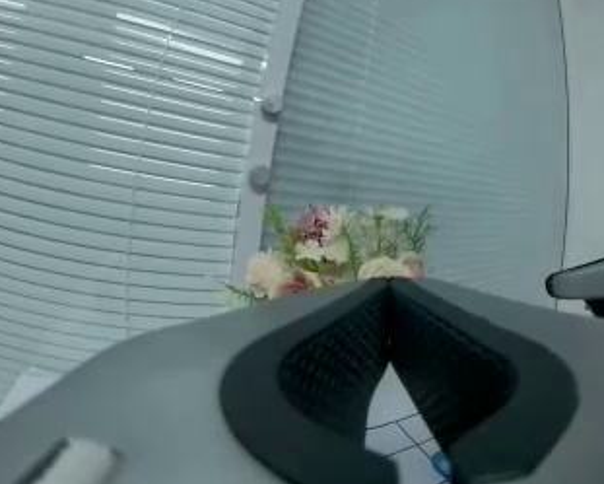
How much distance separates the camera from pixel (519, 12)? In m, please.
About 0.559 metres.
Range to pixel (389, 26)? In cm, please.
The depth is 45.8 centimetres.
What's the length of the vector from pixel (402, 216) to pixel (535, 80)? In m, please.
Roughly 0.855 metres.
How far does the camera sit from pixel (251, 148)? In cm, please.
That's 43.1 centimetres.
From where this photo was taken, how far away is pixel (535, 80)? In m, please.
0.630 metres or so.
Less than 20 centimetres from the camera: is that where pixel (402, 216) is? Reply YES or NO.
NO.
